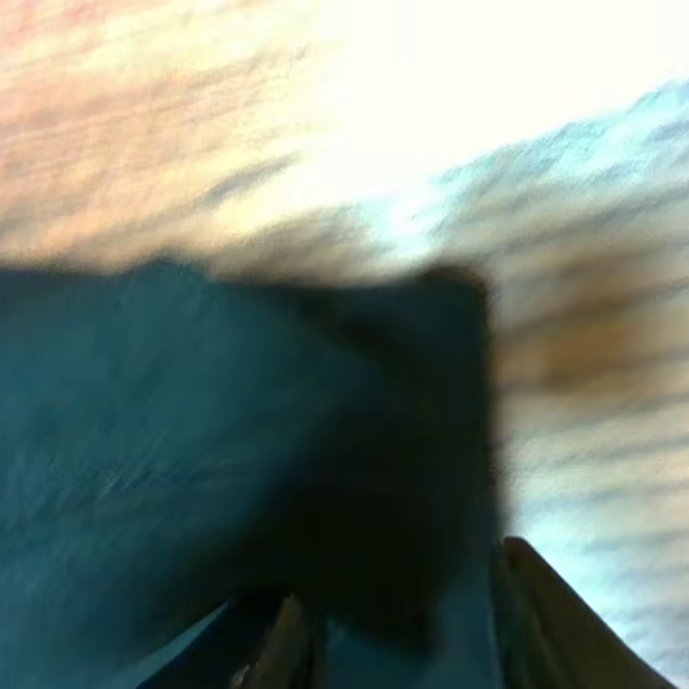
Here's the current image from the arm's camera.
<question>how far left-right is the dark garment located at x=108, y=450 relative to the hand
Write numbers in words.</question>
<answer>left: seven centimetres</answer>
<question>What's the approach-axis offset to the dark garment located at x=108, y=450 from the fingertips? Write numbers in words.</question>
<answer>five centimetres</answer>
